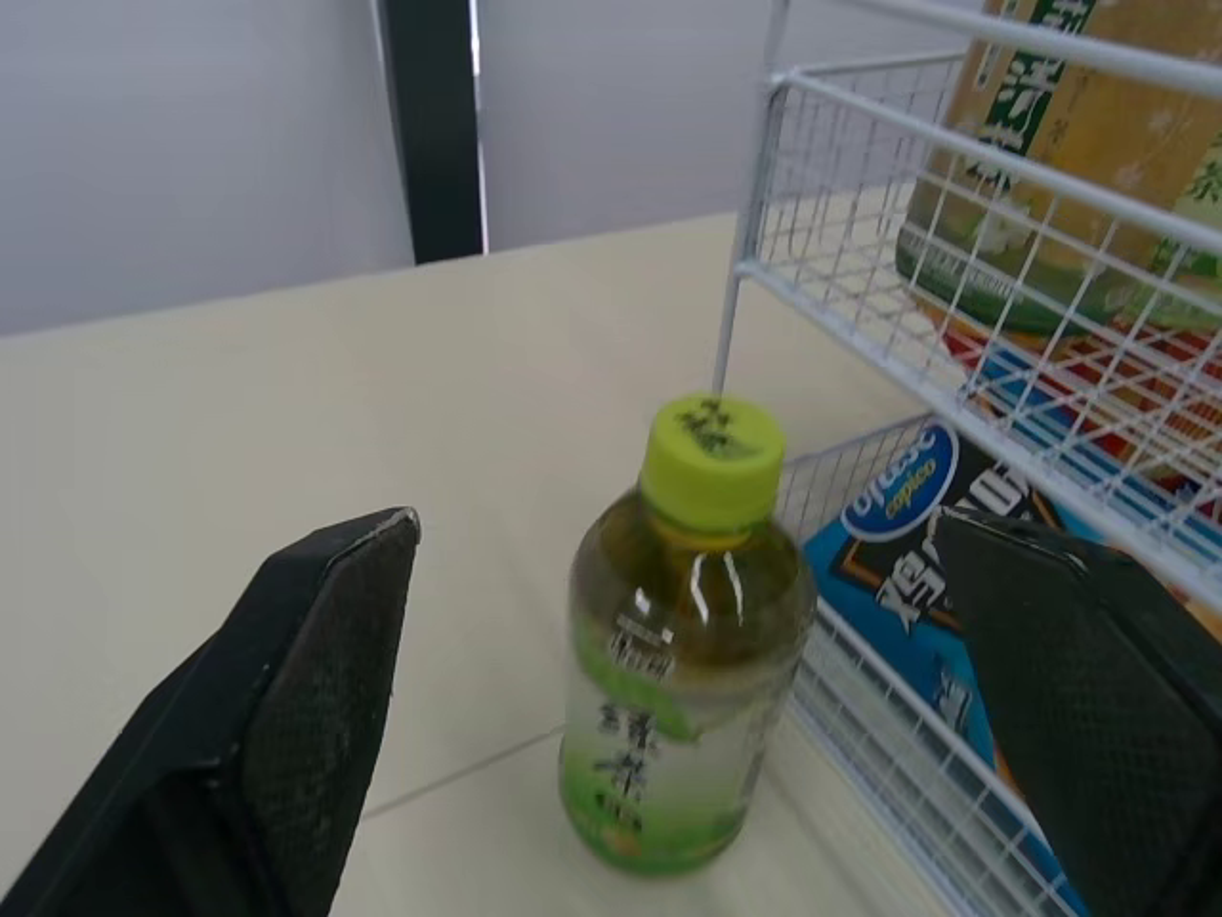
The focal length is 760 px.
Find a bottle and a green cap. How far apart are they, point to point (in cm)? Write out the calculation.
Bottle: pixel (690, 587), depth ≈ 17.0 cm
Green cap: pixel (711, 472), depth ≈ 15.5 cm
Difference across the image ≈ 2.6 cm
Depth difference = 17.0 - 15.5 = 1.5 cm
Total distance = √(difference across the image² + depth difference²) = √(2.6² + 1.5²) = 3.0 cm
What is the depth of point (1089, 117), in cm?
16.2
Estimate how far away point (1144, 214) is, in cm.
13.1
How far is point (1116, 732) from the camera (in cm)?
6.7
